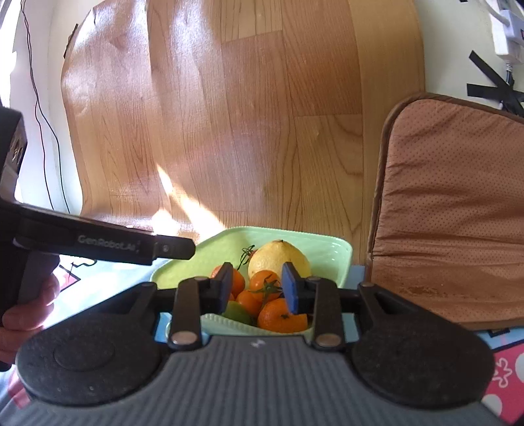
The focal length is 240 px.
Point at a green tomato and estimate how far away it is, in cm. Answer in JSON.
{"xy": [235, 311], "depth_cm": 17.8}
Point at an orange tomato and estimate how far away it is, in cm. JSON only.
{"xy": [264, 284], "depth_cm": 19.4}
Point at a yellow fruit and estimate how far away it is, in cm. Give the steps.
Location: (270, 258)
Edge pixels: (250, 259), (306, 258)
Size in pixels = √((306 - 250)² + (259 - 258)²) = 56 px
Physical size ≈ 5.8 cm
Depth = focal length · physical size / size in pixels = 240 · 5.8 / 56 = 24.9 cm
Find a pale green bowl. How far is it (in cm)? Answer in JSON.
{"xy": [328, 255], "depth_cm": 27.4}
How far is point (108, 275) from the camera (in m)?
0.307
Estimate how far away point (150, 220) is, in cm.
46.0
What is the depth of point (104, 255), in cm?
10.6
